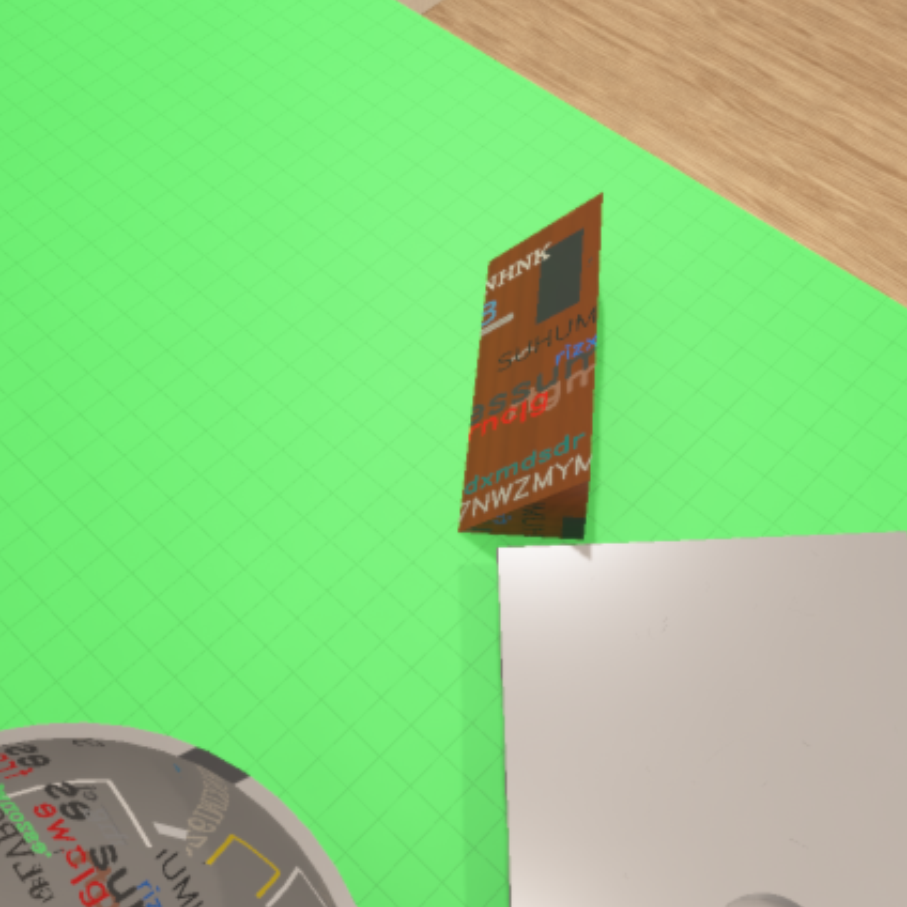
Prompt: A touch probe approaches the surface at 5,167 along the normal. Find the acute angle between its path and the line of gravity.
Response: 0 deg.

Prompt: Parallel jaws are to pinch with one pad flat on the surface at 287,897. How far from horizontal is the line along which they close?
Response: 34 deg.

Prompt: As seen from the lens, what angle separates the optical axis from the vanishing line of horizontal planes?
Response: 57 deg.

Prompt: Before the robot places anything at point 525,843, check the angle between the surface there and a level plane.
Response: 0 deg.

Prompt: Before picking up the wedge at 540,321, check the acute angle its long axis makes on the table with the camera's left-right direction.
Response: 84 deg.

